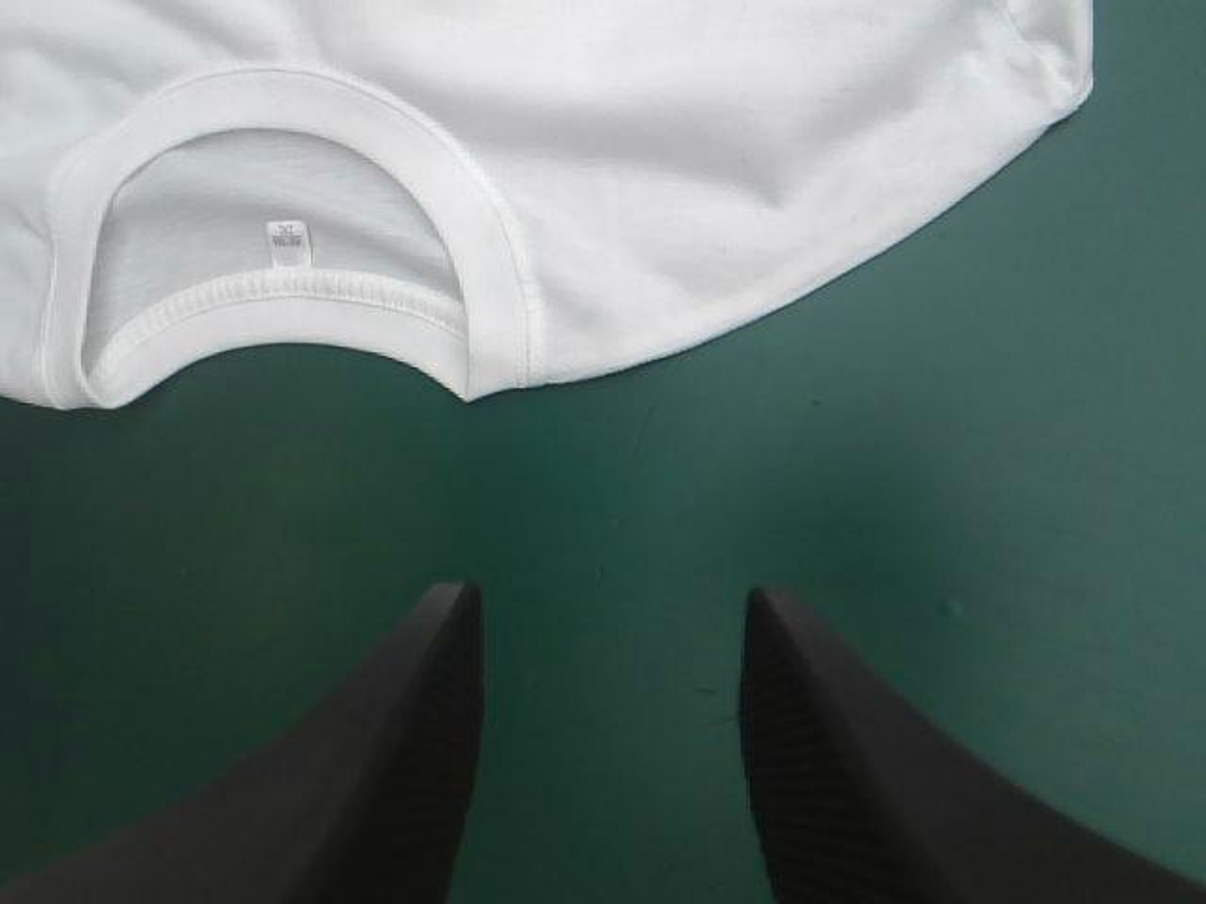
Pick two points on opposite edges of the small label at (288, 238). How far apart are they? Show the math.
True span ≈ 1.7 cm
Edge pixels: (286, 220), (293, 269)
Apparent span = √((293 − 286)² + (269 − 220)²) = 49 px
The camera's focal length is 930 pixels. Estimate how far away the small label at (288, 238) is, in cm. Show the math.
Depth = focal length × true span ÷ apparent span = 930 × 1.7 ÷ 49 = 32.3 cm
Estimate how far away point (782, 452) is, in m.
0.280
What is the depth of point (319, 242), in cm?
32.7
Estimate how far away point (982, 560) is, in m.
0.262
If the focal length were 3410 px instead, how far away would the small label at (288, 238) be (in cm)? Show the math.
Depth = focal length × true span ÷ apparent span = 3410 × 1.7 ÷ 49 = 118.3 cm
